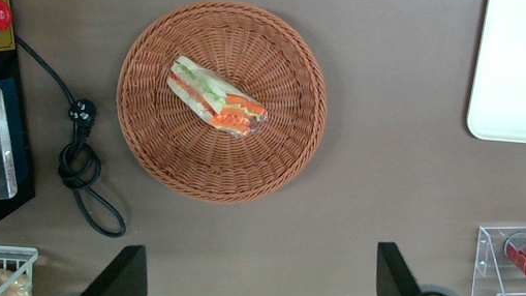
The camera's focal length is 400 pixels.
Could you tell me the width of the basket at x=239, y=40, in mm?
Measured across, the basket at x=239, y=40 comes to 292 millimeters.

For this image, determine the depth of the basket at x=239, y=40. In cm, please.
The depth of the basket at x=239, y=40 is 58.8 centimeters.

